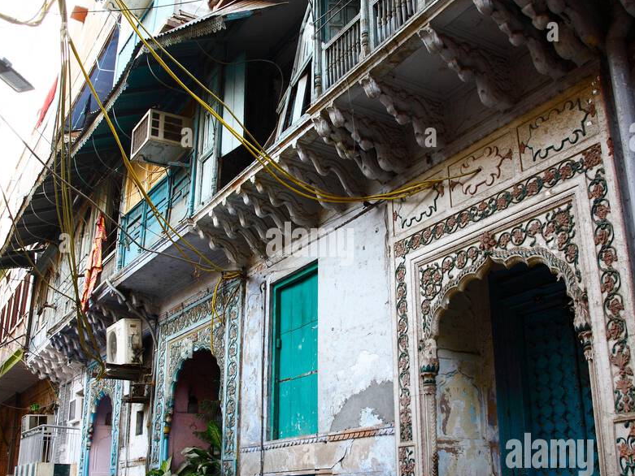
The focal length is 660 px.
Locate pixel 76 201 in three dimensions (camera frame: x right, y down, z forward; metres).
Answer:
(-6.45, -0.95, 17.65)

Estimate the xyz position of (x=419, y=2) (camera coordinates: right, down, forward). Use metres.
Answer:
(0.97, -2.22, 6.43)

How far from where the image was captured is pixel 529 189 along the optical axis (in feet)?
19.4

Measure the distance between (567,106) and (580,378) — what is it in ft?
8.91

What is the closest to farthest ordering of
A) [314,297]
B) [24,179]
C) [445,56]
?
1. [445,56]
2. [314,297]
3. [24,179]

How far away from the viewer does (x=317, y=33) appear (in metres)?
8.46

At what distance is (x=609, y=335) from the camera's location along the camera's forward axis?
4.90m

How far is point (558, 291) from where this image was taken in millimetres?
6888

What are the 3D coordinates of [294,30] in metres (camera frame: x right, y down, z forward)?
(-0.37, -3.34, 10.91)

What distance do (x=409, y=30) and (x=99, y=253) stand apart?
10.5 metres

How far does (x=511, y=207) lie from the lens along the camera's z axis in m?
6.02

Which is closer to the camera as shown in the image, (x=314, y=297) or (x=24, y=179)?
(x=314, y=297)

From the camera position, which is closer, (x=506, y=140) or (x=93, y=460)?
(x=506, y=140)

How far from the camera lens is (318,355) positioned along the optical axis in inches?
325

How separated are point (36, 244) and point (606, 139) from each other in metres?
18.8

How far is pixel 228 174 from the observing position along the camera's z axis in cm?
1073

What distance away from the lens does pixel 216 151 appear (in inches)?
413

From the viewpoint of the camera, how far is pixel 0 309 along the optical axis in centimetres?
2567

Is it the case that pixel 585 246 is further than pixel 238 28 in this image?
No

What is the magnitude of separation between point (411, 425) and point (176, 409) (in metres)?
6.32

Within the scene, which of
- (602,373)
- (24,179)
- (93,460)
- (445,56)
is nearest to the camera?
(602,373)

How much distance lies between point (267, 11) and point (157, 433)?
746 centimetres

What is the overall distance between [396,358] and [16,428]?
22486 millimetres
